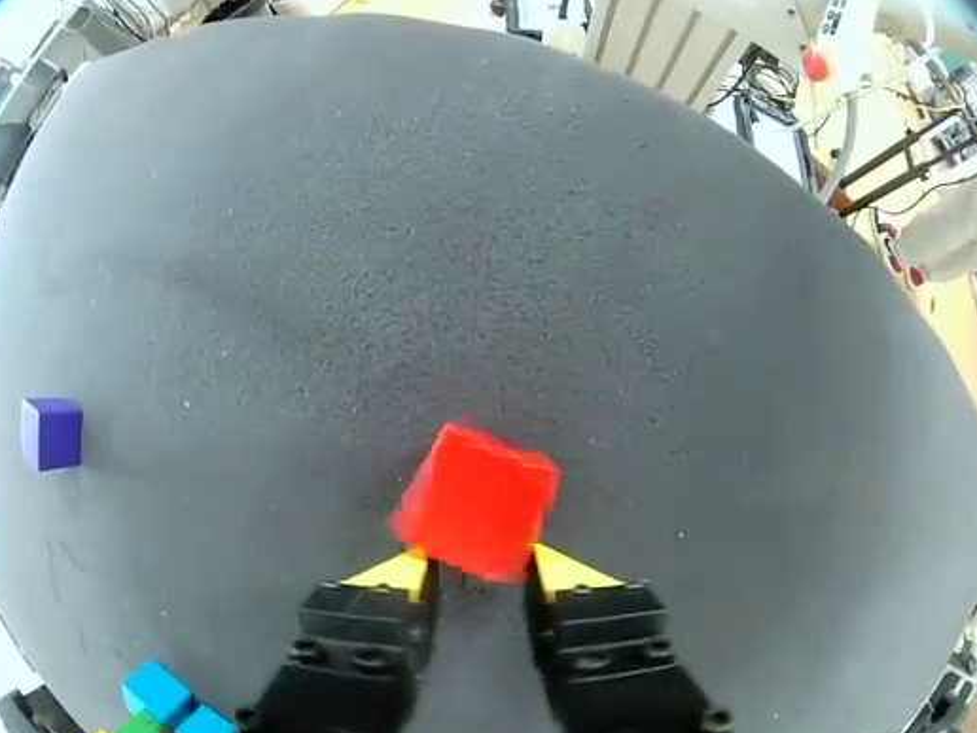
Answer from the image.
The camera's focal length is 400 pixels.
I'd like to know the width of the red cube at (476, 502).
3.2 cm wide.
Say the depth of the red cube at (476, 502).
The depth is 8.8 cm.
